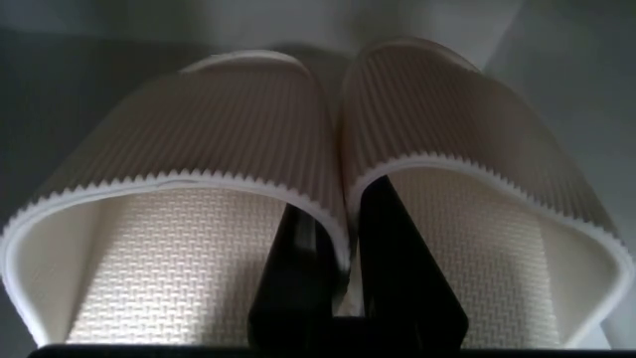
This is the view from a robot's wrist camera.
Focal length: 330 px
Q1. If I'm looking through this camera, how far away is pixel 83,132? Tell me briefly.
A1. Roughly 19.8 centimetres.

